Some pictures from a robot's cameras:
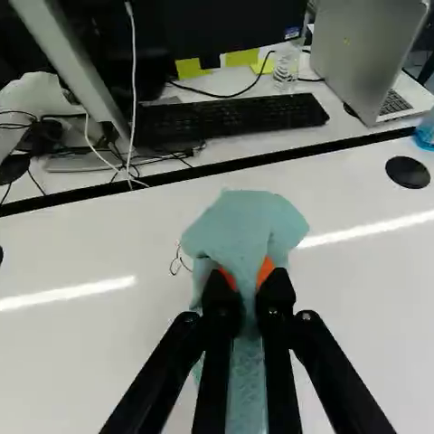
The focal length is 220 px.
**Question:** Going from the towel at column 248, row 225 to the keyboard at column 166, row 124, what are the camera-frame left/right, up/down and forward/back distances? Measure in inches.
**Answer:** 7.3 inches to the left / 9.0 inches up / 13.5 inches forward

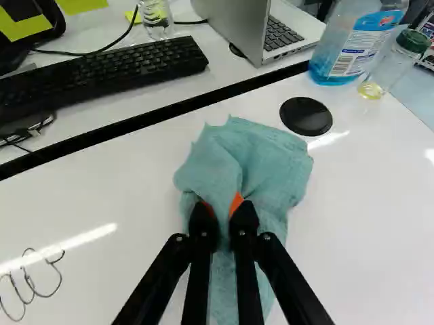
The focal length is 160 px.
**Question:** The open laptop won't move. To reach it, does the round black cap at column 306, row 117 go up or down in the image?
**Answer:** up

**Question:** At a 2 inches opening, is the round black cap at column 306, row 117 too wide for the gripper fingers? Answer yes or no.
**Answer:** yes

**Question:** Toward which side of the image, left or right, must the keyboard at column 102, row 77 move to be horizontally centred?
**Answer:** right

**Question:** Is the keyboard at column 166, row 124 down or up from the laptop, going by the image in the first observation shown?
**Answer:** down

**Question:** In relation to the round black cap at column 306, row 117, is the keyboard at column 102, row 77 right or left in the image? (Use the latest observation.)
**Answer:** left

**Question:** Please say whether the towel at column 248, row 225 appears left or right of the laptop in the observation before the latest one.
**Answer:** left

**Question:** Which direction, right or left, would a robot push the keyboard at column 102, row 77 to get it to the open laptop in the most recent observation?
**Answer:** right

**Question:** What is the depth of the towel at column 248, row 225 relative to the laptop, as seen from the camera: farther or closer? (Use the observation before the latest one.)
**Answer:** closer

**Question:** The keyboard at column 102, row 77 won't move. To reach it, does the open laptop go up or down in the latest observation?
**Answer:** down

